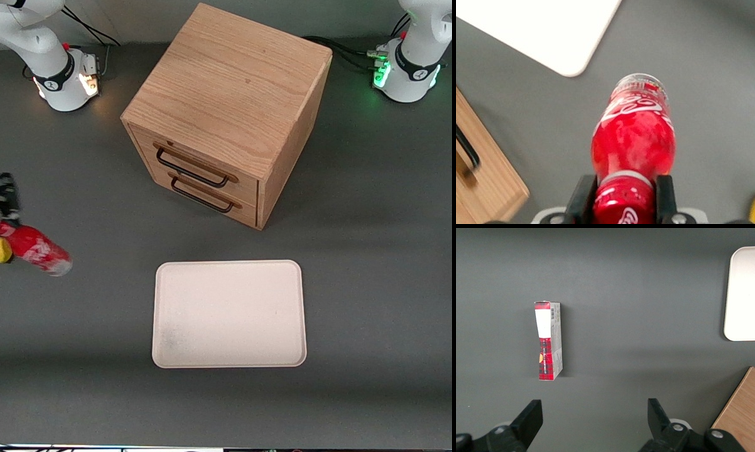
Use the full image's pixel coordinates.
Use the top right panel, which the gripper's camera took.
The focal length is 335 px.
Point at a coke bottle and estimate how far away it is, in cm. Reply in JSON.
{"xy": [631, 141], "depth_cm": 16.3}
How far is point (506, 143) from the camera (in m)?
0.645
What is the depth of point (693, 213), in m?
0.116
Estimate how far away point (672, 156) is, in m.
0.176
